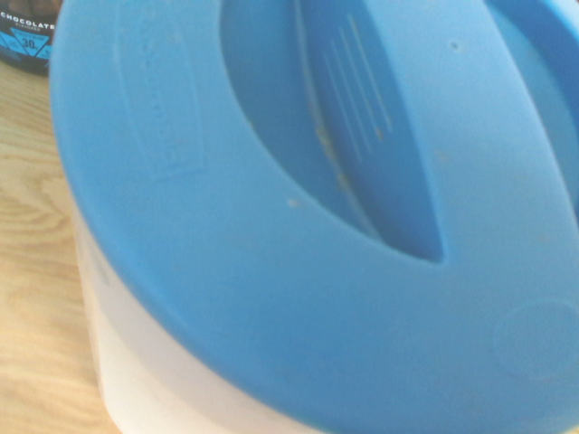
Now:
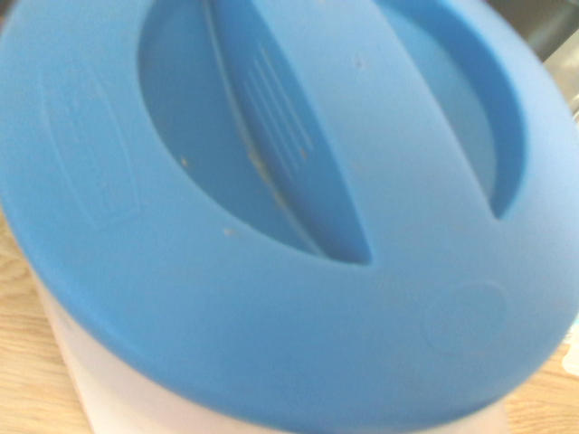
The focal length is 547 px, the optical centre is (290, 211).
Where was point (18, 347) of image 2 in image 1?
[49, 289]
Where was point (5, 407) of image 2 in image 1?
[34, 339]
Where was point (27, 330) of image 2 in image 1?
[57, 274]
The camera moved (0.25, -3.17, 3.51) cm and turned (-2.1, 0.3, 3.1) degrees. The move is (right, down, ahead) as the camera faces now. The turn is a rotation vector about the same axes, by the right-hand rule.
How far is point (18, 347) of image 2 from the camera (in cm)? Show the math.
Same point in image 1: (49, 289)
Lens distortion: small
Corrected for the turn = (49, 289) rotated by (2.1, -0.3, -3.1) degrees = (51, 282)
Shift in y = 282 - 347 = -65 px
Pixels from centre = 282 - 211 = 71 px
Depth = (focal length * move down - pixels from centre * move ahead) / shift = (547 * (-3.17) - 71 * 3.51) / (-65) = (-1733.99 - 249.21) / (-65) = -1983.2 / (-65) = 30.5 cm
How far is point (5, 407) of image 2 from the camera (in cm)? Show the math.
Same point in image 1: (34, 339)
Lens distortion: small
Corrected for the turn = (34, 339) rotated by (2.1, -0.3, -3.1) degrees = (39, 332)
Shift in y = 332 - 407 = -75 px
Pixels from centre = 332 - 211 = 121 px
Depth = (focal length * move down - pixels from centre * move ahead) / shift = (547 * (-3.17) - 121 * 3.51) / (-75) = (-1733.99 - 424.71) / (-75) = -2158.7 / (-75) = 28.8 cm
